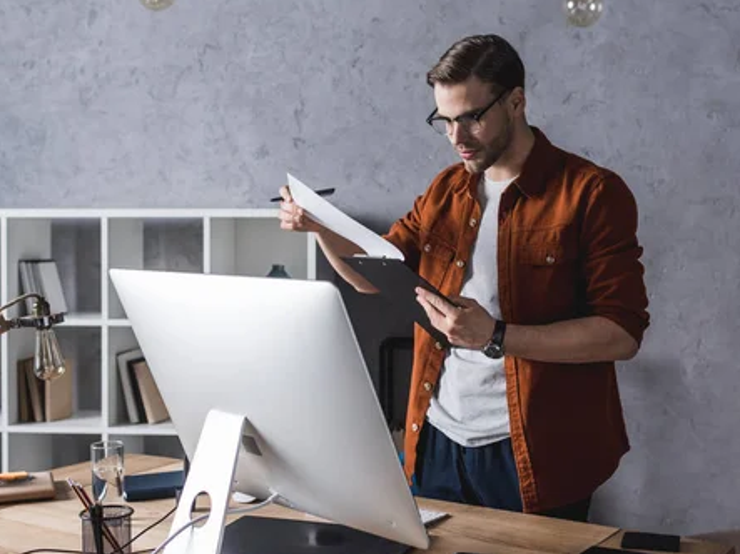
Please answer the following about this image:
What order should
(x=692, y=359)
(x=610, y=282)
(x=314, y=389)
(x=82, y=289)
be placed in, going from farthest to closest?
(x=82, y=289)
(x=692, y=359)
(x=610, y=282)
(x=314, y=389)

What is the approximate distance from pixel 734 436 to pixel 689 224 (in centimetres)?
68

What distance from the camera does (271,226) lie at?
372 centimetres

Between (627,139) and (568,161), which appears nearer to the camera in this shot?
(568,161)

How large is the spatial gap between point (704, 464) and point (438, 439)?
4.83 feet

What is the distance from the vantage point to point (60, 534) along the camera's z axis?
1749 millimetres

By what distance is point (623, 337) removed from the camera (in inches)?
81.6

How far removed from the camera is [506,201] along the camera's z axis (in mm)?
2216

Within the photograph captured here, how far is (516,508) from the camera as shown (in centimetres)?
215

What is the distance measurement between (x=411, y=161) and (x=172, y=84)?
3.08 feet

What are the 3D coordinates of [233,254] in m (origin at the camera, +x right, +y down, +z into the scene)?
(-0.48, -0.08, 3.70)

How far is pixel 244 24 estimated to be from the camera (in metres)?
3.73

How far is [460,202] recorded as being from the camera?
7.62 feet

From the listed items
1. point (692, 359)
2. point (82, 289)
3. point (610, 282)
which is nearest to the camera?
point (610, 282)

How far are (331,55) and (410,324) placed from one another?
980 mm

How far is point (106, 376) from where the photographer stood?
11.4 ft

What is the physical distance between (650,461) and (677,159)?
0.98 metres

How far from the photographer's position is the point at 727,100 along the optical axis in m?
3.24

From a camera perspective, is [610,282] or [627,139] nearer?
[610,282]

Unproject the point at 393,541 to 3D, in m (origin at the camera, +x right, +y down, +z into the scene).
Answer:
(0.04, 0.41, 1.63)

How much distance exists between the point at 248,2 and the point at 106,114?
0.67 m

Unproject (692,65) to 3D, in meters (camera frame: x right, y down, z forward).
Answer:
(1.01, -0.66, 3.26)

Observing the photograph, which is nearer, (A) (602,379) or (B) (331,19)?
(A) (602,379)
